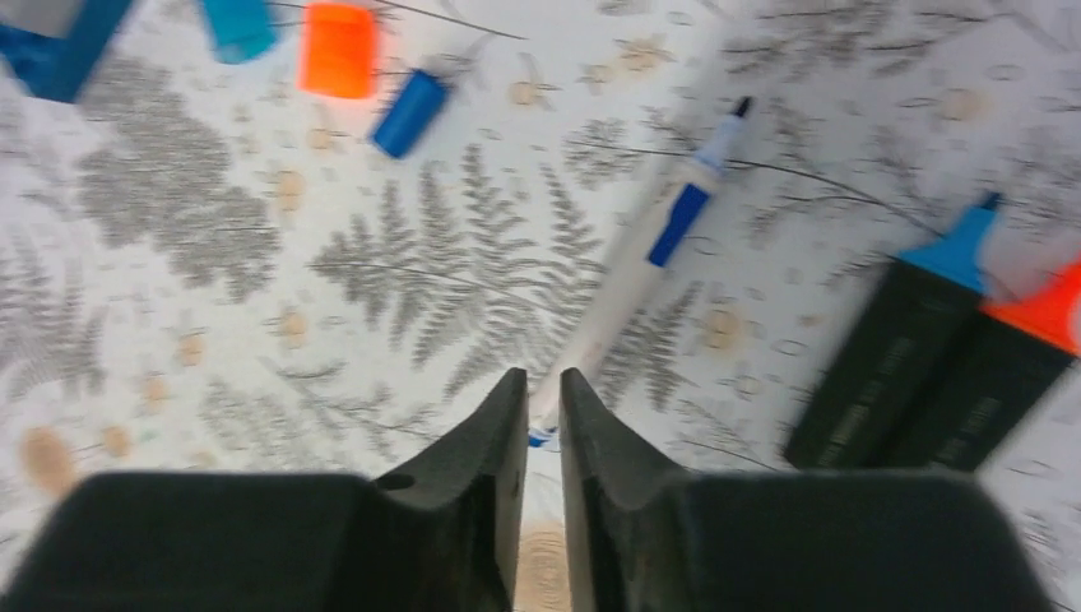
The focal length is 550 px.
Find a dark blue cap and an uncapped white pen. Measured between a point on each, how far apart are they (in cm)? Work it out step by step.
Dark blue cap: pixel (412, 114), depth ≈ 19.7 cm
Uncapped white pen: pixel (639, 273), depth ≈ 19.4 cm
Offset across the image ≈ 9.9 cm
Depth offset = 19.7 − 19.4 = 0.3 cm
Total distance = √(offset across the image² + depth offset²) = √(9.9² + 0.3²) = 9.9 cm
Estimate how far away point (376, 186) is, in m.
0.22
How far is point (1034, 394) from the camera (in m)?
0.15
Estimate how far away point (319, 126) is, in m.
0.22
